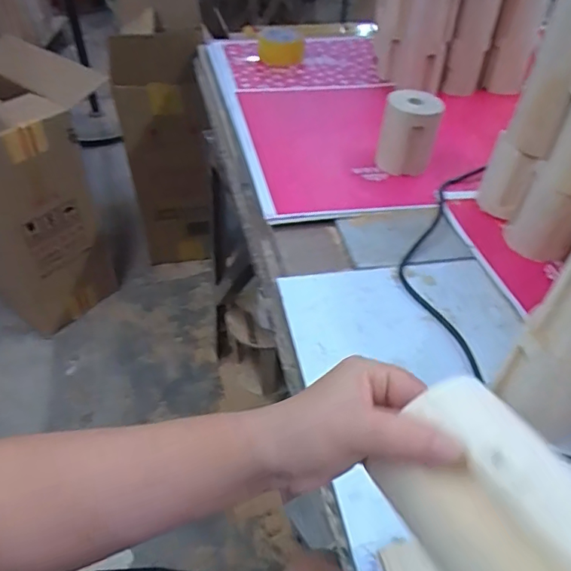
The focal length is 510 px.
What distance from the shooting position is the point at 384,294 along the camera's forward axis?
576 mm

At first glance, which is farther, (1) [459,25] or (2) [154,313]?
(2) [154,313]

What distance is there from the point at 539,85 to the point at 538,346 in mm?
342

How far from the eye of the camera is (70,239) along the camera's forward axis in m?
1.284

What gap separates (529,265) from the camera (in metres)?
0.641

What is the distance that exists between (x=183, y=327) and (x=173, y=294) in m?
0.174

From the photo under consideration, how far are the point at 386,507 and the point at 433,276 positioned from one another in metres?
0.289

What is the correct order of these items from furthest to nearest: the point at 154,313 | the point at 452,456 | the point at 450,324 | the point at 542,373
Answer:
the point at 154,313, the point at 450,324, the point at 542,373, the point at 452,456

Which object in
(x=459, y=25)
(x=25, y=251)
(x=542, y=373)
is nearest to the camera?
(x=542, y=373)

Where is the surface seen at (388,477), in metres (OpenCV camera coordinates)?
(0.050, 0.092, 0.244)

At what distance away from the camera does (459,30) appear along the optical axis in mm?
932

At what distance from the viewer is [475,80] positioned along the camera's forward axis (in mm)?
1003

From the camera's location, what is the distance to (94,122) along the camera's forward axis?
2185 millimetres

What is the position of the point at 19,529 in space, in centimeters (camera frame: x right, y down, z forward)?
(-14.0, 12.9, 26.7)

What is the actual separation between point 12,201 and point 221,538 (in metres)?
0.896

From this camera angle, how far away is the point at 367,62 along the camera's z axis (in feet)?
3.751

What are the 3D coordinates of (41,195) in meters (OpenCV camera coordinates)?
(-0.580, -0.214, 1.204)

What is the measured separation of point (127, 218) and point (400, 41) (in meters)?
0.937

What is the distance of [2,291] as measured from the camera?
4.509ft

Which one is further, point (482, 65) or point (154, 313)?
point (154, 313)

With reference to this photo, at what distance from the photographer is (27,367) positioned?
4.401 ft

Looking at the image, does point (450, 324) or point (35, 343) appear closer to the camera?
point (450, 324)

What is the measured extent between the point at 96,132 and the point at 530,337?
2159 mm
